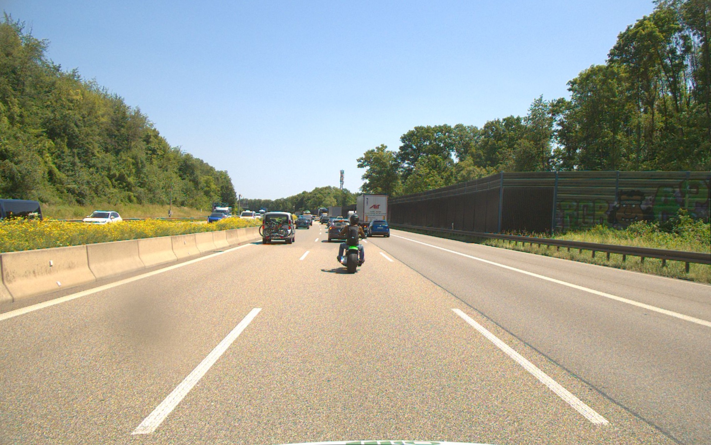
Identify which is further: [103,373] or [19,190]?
[19,190]

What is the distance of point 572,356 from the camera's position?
6740mm

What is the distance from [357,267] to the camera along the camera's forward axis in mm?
16790

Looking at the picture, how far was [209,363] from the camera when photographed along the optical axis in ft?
20.6

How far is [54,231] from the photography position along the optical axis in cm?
1321

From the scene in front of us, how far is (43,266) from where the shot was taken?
11.8m

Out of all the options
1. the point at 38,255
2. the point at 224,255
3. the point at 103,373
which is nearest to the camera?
the point at 103,373

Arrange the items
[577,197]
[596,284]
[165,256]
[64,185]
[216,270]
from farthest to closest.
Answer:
[64,185], [577,197], [165,256], [216,270], [596,284]

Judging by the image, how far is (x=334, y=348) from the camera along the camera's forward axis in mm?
7048

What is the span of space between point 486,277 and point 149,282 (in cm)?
859

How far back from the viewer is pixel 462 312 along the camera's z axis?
32.8 ft

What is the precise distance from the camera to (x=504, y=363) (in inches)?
257

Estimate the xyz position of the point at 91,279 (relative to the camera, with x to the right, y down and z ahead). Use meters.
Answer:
(-6.11, 1.31, 13.53)

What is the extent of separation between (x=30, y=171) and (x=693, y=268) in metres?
59.9

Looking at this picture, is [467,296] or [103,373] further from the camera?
[467,296]

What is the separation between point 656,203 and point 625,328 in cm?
3089

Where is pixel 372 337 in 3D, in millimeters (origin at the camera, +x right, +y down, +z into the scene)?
(146, 1459, 7724)

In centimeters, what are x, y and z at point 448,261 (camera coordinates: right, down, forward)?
(326, 151, 2236)

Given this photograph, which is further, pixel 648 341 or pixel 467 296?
pixel 467 296

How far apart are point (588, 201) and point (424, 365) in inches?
1401

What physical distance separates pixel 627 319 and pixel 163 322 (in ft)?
23.5

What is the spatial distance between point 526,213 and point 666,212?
349 inches

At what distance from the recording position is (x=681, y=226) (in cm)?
3378
